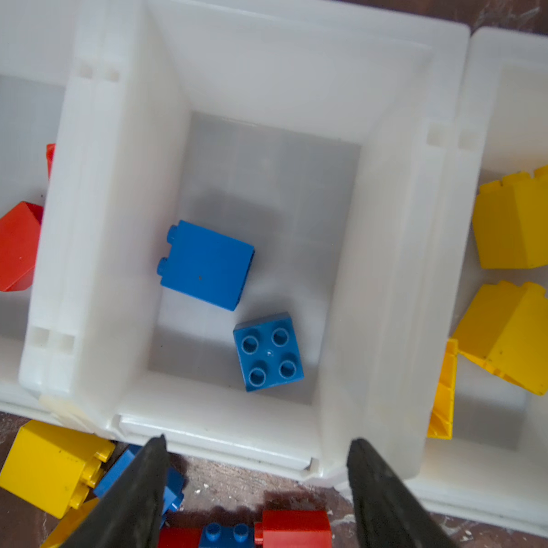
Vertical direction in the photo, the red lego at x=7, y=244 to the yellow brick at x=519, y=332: down.
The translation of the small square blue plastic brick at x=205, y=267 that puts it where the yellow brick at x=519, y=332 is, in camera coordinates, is 14.9 cm right, 2.9 cm down and 0.3 cm back.
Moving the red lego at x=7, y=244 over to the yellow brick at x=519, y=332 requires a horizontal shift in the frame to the right.
